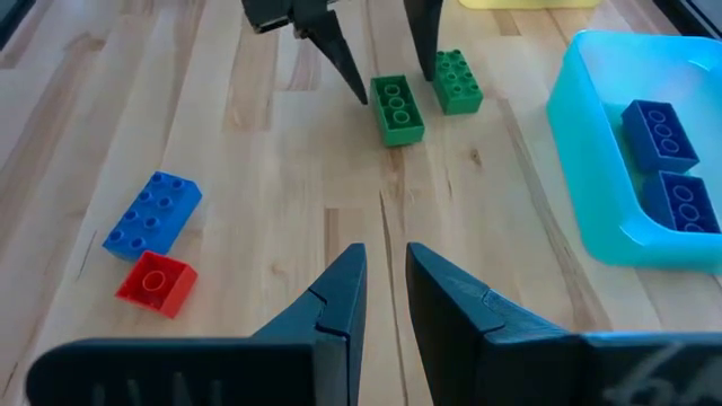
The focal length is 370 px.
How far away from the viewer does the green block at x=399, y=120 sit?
30.7 cm

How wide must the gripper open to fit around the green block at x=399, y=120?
3.5 cm

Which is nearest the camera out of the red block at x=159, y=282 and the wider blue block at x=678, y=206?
the red block

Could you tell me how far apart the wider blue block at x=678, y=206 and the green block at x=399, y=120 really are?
21.4 cm

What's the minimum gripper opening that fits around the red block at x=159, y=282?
3.6 cm

